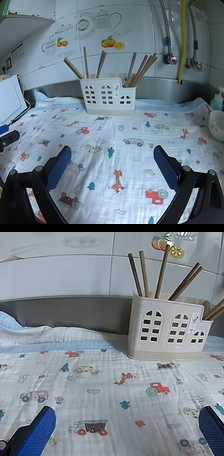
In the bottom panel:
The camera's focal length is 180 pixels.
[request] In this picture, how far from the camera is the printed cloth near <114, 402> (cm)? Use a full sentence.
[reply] In this image, the depth of the printed cloth near <114, 402> is roughly 28.0 cm.
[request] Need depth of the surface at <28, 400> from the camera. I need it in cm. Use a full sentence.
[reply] The surface at <28, 400> has a depth from the camera of 26.6 cm.
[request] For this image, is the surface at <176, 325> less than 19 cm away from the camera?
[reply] No.
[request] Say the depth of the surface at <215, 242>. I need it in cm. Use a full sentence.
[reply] The z-distance from the camera to the surface at <215, 242> is 41.3 cm.
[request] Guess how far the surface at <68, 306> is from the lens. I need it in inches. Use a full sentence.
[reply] The surface at <68, 306> lies at roughly 17.5 in from the camera.
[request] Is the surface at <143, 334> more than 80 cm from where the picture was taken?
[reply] No.
